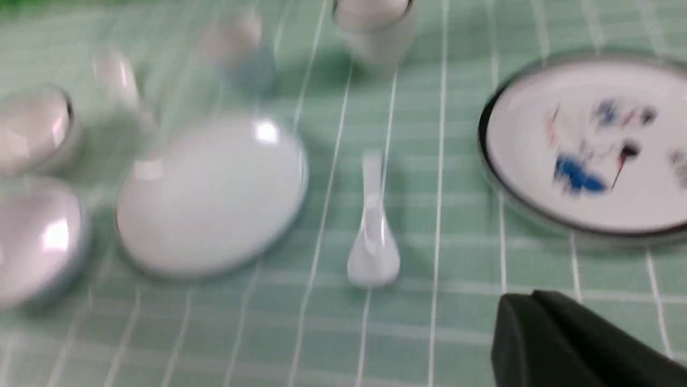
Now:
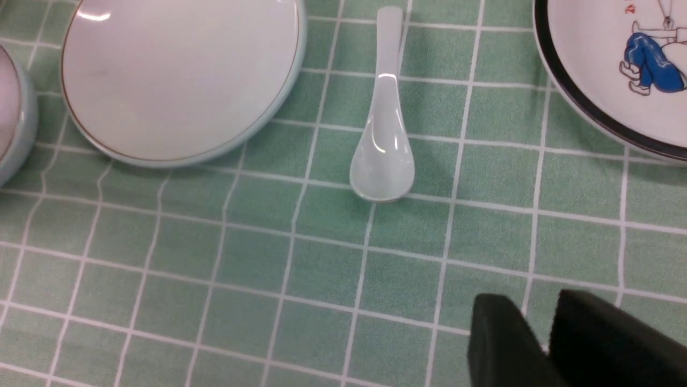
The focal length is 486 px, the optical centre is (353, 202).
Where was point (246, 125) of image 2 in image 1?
[264, 235]
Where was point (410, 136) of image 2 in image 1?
[395, 236]
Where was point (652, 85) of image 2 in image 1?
[581, 188]
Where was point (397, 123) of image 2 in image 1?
[384, 228]
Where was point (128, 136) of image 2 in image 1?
[166, 251]
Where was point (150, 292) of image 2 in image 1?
[173, 383]
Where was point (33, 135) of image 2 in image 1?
[87, 255]
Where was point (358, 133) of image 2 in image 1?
[353, 239]
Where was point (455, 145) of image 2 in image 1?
[433, 242]
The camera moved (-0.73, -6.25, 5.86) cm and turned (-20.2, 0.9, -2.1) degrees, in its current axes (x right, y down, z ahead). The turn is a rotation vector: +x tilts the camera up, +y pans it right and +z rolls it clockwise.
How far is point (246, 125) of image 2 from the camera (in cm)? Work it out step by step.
Same point in image 1: (264, 235)
Lens distortion: small
Corrected for the turn = (264, 235) rotated by (20.2, -0.9, 2.1) degrees = (254, 56)
Disparity in y = 56 - 125 = -69 px
Pixels from centre = 56 - 202 = -146 px
Depth = (focal length · move down - pixels from centre · move ahead) / disparity = (486 · (-6.25) - (-146) · 5.86) / (-69) = (-3037.5 - (-855.56)) / (-69) = -2181.94 / (-69) = 31.6 cm
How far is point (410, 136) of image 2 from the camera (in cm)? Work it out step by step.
Same point in image 1: (395, 236)
Lens distortion: small
Corrected for the turn = (395, 236) rotated by (20.2, -0.9, 2.1) degrees = (391, 62)
Disparity in y = 62 - 136 = -74 px
Pixels from centre = 62 - 202 = -140 px
Depth = (focal length · move down - pixels from centre · move ahead) / disparity = (486 · (-6.25) - (-140) · 5.86) / (-74) = (-3037.5 - (-820.4)) / (-74) = -2217.1 / (-74) = 30.0 cm
